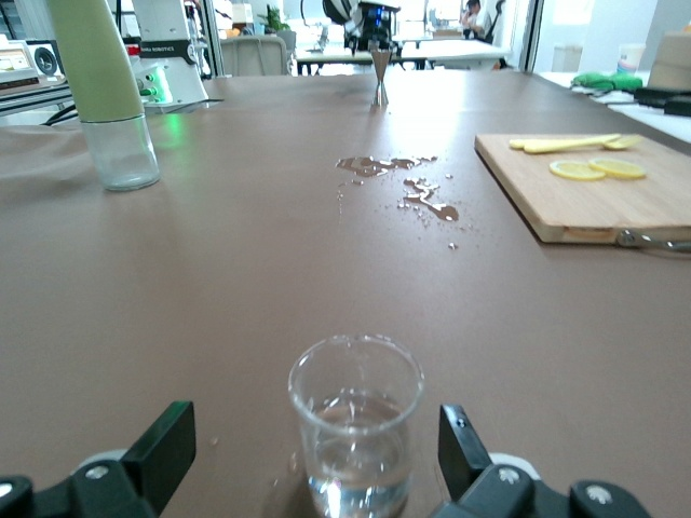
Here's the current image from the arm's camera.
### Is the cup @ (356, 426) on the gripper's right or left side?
right

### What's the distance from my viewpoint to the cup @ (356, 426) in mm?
about 199 millimeters

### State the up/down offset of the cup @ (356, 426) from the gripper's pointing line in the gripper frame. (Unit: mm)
24 millimeters down

